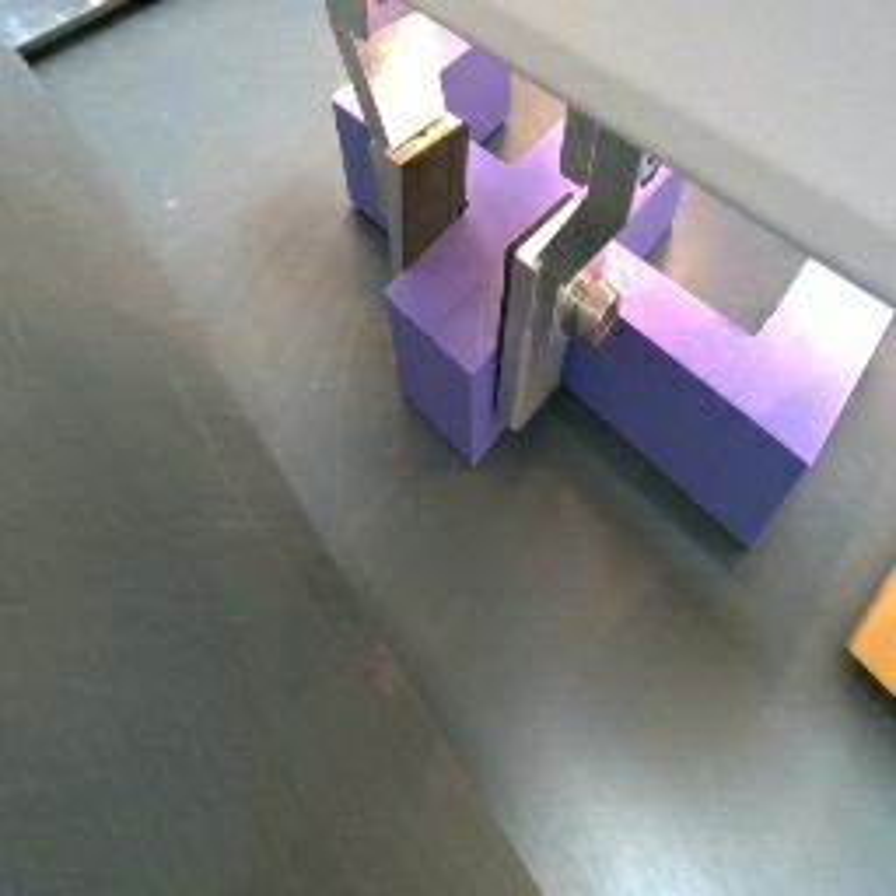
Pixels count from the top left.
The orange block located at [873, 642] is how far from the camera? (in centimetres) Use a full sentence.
The camera sees the orange block located at [873, 642] at a depth of 11.2 cm.
